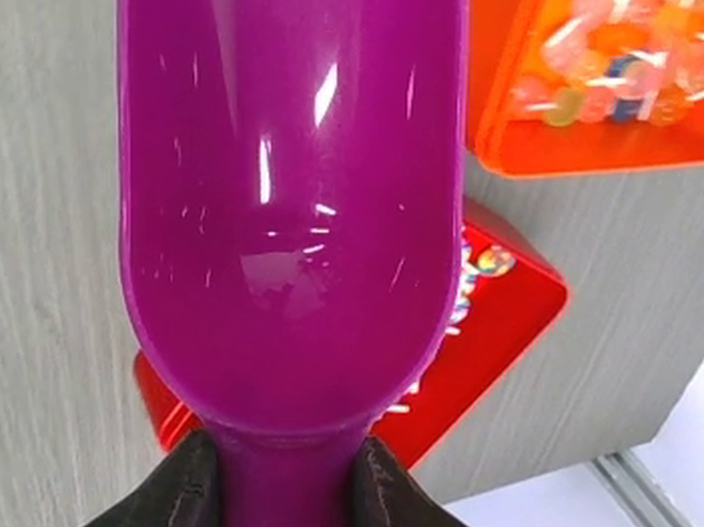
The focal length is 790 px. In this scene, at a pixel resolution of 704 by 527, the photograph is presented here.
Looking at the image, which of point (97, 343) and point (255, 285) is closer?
point (255, 285)

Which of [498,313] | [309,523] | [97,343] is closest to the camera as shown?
[309,523]

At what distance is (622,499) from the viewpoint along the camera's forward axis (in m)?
0.776

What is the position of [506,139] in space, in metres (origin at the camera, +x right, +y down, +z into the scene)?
(0.076, -0.060, 0.403)

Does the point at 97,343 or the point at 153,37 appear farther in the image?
the point at 97,343

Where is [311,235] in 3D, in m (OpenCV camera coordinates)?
(-0.007, -0.005, 0.139)

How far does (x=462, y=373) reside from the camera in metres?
0.492

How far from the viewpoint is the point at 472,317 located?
0.497 metres

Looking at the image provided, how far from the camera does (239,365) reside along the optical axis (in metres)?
0.128

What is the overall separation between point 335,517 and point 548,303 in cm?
35.6

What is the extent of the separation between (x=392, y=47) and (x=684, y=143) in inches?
14.08

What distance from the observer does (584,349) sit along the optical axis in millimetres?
613

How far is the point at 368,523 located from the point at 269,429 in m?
0.029

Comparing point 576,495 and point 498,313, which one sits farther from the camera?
point 576,495

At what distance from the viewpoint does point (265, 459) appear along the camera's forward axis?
124mm

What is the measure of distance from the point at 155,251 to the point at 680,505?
0.754m

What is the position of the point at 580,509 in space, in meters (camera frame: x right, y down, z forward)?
(0.224, 0.243, 0.763)

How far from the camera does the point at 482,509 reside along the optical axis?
741 millimetres

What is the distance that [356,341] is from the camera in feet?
0.430

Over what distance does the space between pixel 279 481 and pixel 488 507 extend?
66.8cm

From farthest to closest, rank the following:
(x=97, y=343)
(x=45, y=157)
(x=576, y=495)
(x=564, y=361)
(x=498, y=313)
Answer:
(x=576, y=495) > (x=564, y=361) > (x=498, y=313) > (x=97, y=343) > (x=45, y=157)

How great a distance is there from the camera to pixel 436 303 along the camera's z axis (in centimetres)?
13.2
